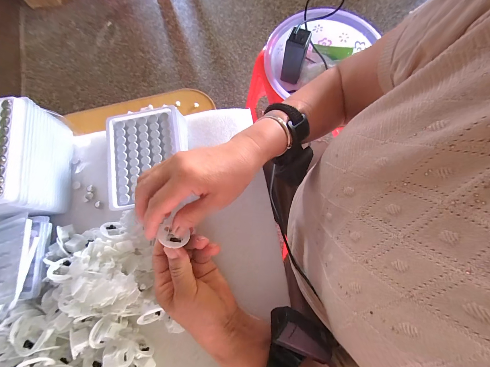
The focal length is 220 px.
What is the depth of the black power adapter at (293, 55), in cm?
58.0
